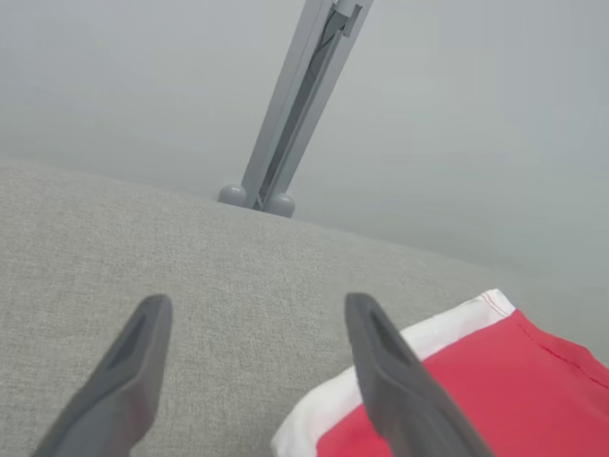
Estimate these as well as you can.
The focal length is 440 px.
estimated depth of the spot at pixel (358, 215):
0.722 m
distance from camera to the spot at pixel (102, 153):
0.586 m
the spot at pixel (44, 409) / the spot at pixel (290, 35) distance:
0.496 m
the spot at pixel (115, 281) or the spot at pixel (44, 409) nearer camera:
the spot at pixel (44, 409)
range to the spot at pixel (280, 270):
0.299 m
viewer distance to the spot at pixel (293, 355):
0.232 m
